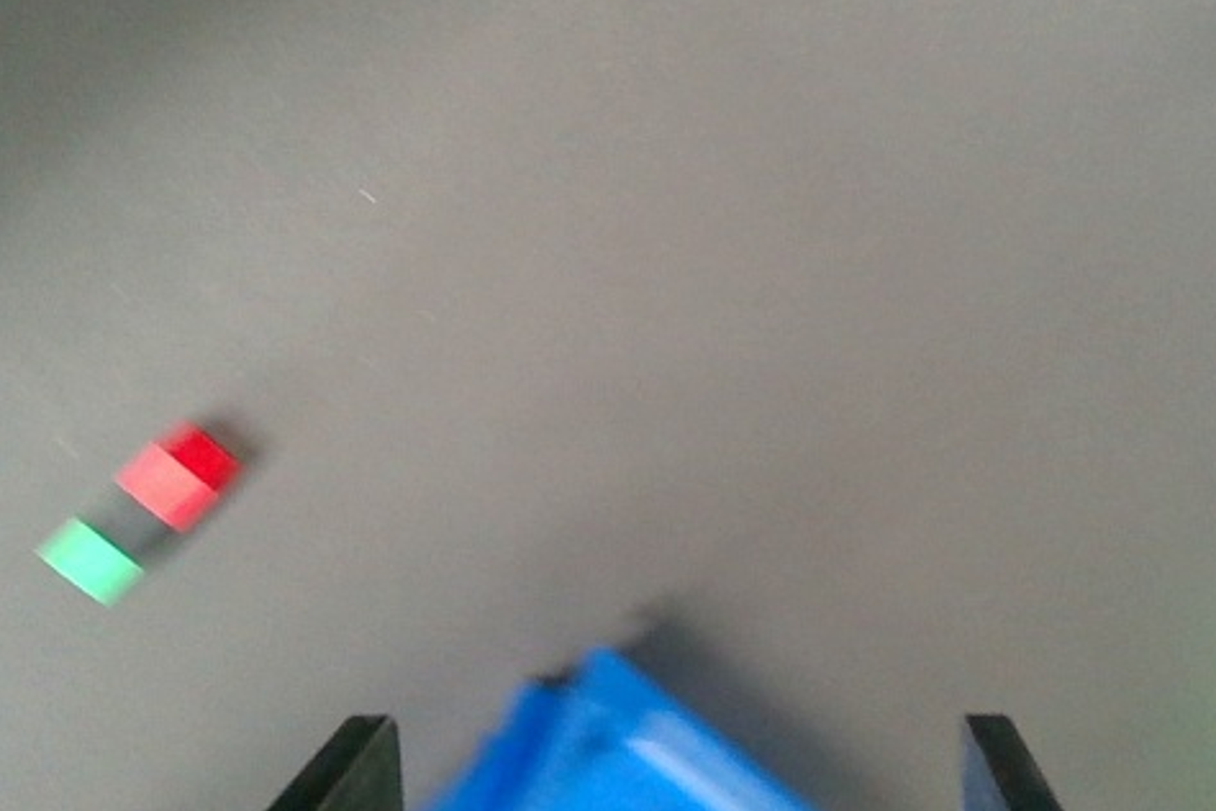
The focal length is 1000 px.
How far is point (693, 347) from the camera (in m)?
0.561
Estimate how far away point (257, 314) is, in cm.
54.0
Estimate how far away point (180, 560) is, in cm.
59.0
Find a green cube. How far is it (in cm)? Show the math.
Pixel: (83, 555)
Opposite edges: (56, 535), (124, 589)
Apparent span = √((124 − 56)² + (589 − 535)²) = 87 px
Real span ≈ 5.0 cm
Depth = focal length × real span ÷ apparent span = 1000 × 5.0 ÷ 87 = 57.5 cm
